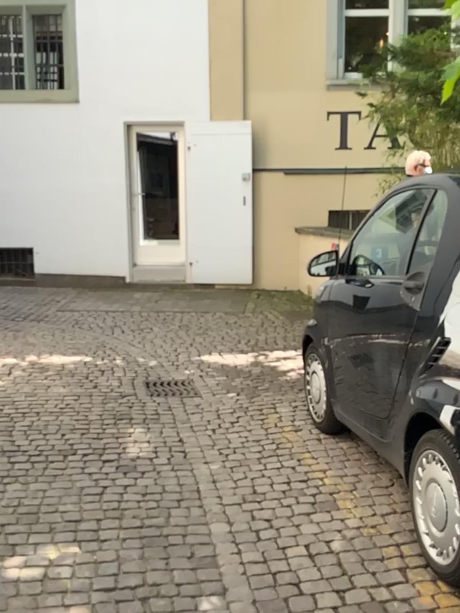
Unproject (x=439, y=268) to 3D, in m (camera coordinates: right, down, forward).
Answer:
(0.83, -0.15, 3.12)

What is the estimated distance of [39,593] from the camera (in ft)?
9.35

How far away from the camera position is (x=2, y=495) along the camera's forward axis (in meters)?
3.75

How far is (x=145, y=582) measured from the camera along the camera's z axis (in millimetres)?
2966

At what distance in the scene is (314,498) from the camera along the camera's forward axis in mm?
3754

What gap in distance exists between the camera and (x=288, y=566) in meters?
3.08

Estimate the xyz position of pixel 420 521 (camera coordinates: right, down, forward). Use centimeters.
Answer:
(74, 84, 305)

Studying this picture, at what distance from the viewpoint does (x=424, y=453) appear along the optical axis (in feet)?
10.1

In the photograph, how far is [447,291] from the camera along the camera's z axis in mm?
3068

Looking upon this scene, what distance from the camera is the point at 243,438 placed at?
4625mm

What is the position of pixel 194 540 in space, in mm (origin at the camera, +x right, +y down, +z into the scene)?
(-149, 987, 3327)

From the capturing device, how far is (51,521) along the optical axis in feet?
11.4
